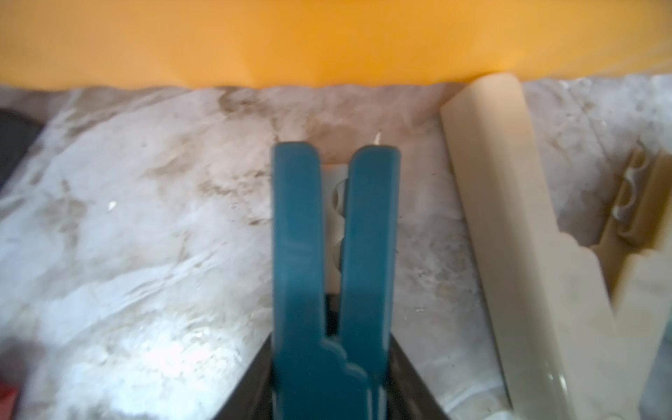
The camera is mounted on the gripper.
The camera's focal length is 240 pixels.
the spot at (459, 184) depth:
104 mm
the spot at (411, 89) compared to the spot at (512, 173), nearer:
the spot at (512, 173)
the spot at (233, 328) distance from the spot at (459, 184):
112 mm
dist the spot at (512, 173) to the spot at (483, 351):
77 mm
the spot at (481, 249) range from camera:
100 mm
